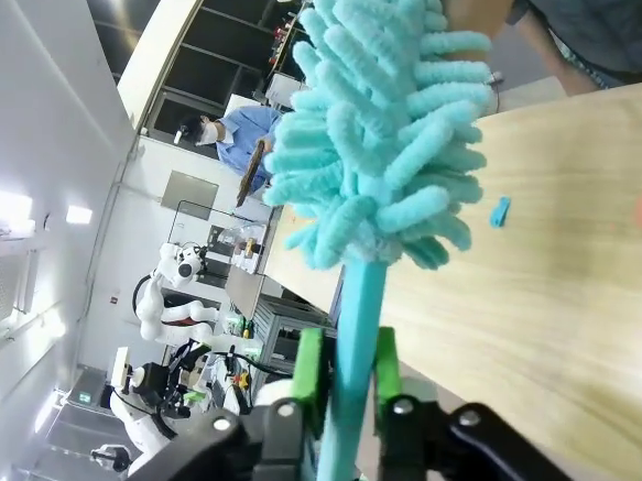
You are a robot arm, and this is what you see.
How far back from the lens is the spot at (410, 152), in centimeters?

about 10.6 centimeters

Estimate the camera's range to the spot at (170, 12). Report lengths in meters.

about 4.527 meters

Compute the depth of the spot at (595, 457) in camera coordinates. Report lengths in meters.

about 0.128 meters

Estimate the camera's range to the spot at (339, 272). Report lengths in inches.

about 17.2 inches

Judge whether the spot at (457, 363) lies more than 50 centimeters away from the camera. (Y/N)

N

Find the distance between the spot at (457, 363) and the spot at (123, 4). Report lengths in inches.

about 216.8 inches

